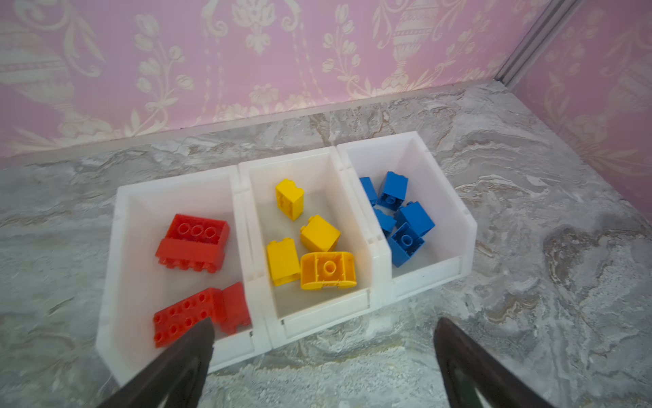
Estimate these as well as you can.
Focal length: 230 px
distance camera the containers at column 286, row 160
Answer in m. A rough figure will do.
0.27 m
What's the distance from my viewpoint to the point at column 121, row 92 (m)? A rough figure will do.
0.33 m
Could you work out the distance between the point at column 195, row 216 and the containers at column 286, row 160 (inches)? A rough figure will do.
5 in
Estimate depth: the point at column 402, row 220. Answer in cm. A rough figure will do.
31 cm
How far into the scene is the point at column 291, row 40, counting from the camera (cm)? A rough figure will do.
36 cm
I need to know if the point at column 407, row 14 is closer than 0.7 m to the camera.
yep
